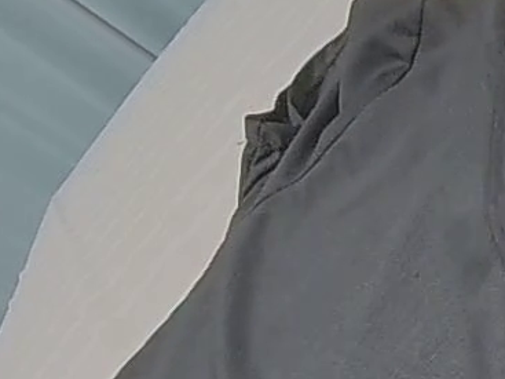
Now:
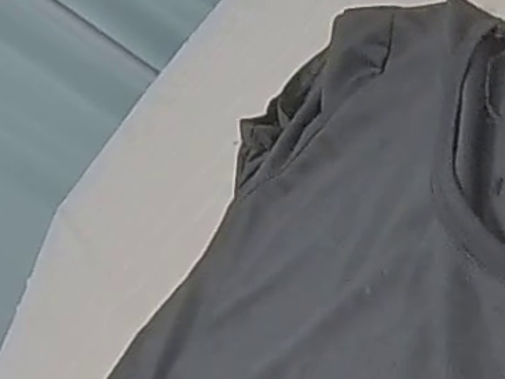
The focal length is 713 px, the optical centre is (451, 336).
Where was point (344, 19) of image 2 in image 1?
[365, 2]
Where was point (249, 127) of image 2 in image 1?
[255, 124]
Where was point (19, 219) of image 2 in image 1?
[15, 206]
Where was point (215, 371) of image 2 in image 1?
out of view
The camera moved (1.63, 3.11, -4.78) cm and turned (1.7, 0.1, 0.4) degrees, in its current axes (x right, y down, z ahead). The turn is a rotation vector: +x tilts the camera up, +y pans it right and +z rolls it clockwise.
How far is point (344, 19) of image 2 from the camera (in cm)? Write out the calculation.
In image 1: (365, 2)
Lens distortion: too large to triangulate
Depth ≈ 43.7 cm
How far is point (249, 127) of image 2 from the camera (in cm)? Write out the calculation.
In image 1: (255, 124)
Lens distortion: too large to triangulate
Depth ≈ 46.8 cm
